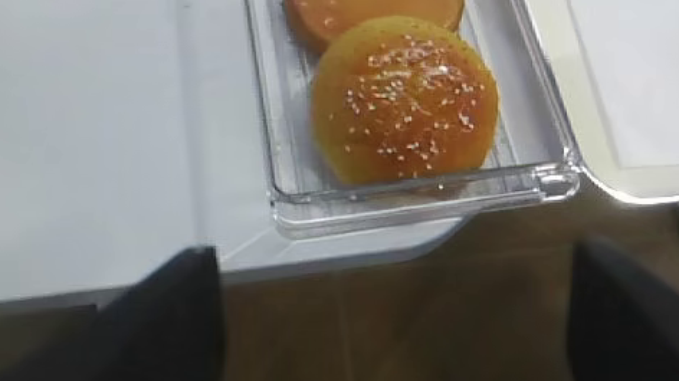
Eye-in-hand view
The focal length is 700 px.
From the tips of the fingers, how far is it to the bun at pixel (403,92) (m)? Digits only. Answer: 0.205
